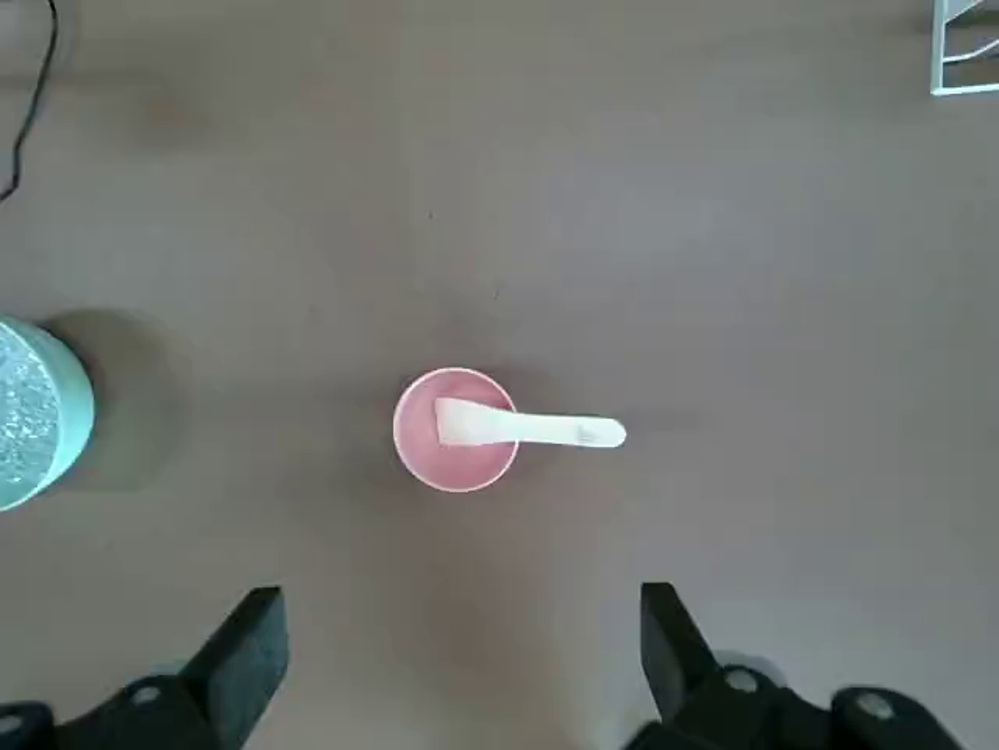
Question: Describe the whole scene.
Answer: A small pink bowl with a white spatula resting in it sits near the middle of a plain grayish-brown surface. A pale green container with shiny, clear-looking contents is partly visible at the left edge, and part of a light-colored frame shows at the top right. Two dark gripper fingers reach in from the bottom.

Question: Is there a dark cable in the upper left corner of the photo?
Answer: Yes, a thin dark cable runs along the upper left corner.

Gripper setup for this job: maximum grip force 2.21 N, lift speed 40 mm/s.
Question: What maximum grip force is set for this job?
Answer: The maximum grip force is set to 2.21 N.

Question: Under 90 cm from my fingertips to the spoon located at <531, 425>? Answer yes or no.
Answer: yes

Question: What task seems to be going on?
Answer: Picking up a small bowl or its utensil

Question: How far should you strafe to line up with the pink bowl located at <419, 432>? Measure in cm. A rough figure will do.
Answer: 7 cm left

Question: What is the distance between the camera and the pink bowl located at <419, 432>? Measure in cm. A rough figure will do.
Answer: 60 cm

